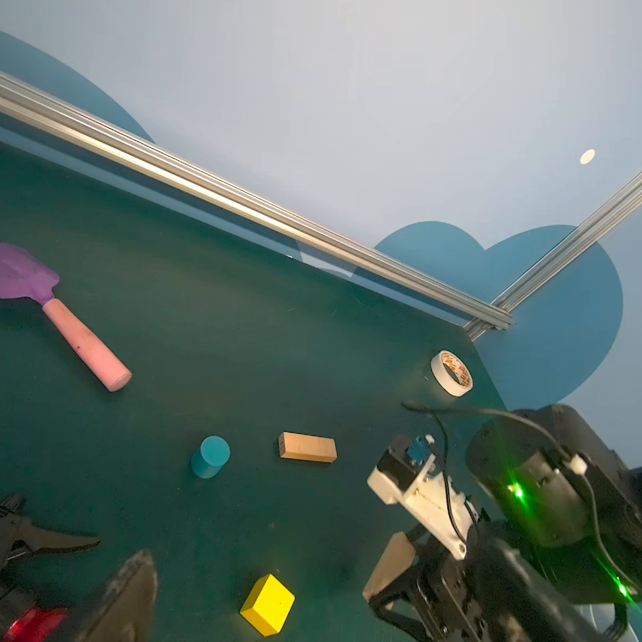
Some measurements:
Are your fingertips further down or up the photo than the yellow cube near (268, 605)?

Up

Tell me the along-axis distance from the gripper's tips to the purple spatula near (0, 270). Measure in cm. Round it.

About 28 centimeters

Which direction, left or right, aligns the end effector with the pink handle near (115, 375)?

Left

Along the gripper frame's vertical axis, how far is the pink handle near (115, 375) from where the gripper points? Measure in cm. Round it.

Down: 8 centimeters

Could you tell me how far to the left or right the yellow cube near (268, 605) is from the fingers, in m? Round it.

Left: 0.04 meters

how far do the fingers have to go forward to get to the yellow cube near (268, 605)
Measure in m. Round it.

About 0.12 meters

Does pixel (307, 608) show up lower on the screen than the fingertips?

Yes

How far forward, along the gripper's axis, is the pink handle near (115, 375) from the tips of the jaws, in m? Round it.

About 0.24 meters

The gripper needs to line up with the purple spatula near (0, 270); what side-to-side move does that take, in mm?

Left: 295 millimeters

